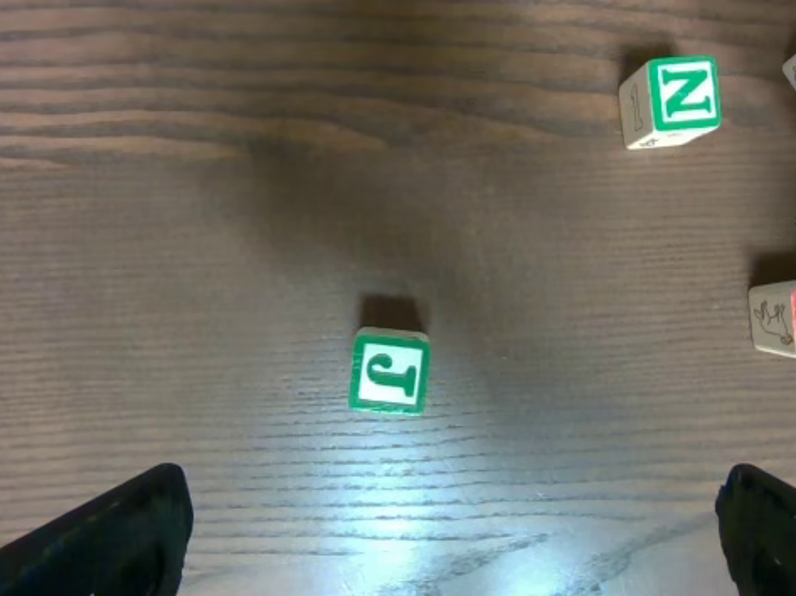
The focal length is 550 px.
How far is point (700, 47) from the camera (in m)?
0.248
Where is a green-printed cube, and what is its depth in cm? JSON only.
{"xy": [391, 352], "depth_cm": 21.2}
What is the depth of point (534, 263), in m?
0.246
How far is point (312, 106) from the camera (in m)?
0.234
